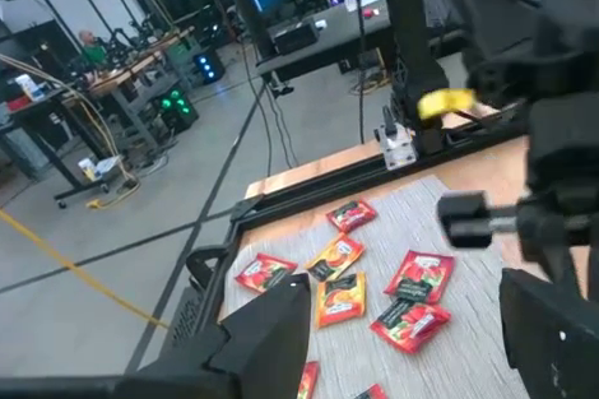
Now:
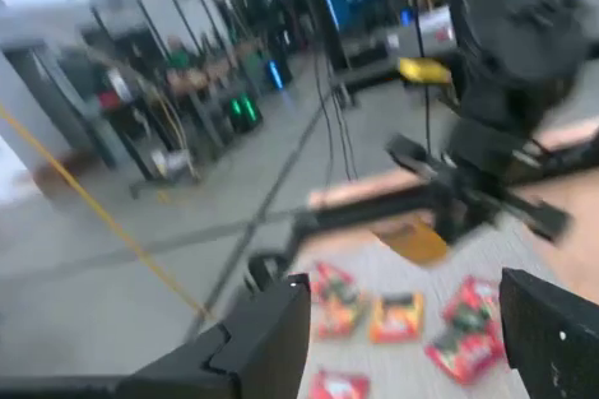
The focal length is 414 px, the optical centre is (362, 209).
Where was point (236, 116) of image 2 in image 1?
[168, 113]
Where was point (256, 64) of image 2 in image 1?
[184, 56]
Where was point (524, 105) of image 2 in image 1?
moved
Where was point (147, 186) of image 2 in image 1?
[75, 196]
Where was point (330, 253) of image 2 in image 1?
[271, 241]
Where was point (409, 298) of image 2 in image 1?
[353, 278]
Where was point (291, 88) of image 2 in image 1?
[223, 79]
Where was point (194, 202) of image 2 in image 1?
[131, 207]
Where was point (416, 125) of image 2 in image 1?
[351, 107]
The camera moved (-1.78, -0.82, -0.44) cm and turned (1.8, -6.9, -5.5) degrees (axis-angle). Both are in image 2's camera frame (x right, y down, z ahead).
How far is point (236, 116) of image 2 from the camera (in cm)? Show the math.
Match in image 1: (168, 113)
Lens distortion: small
Corrected for the turn = (168, 113) rotated by (-1.8, 6.9, 5.5) degrees = (236, 116)
Disparity in x = 236 - 236 = 0 px, too small to triangulate
Depth by eye ≈ 474.3 cm
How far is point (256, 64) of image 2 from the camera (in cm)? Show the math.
Match in image 1: (184, 56)
Lens distortion: small
Corrected for the turn = (184, 56) rotated by (-1.8, 6.9, 5.5) degrees = (256, 63)
Disparity in y = 63 - 64 = -1 px, too small to triangulate
Depth by eye ≈ 533.2 cm
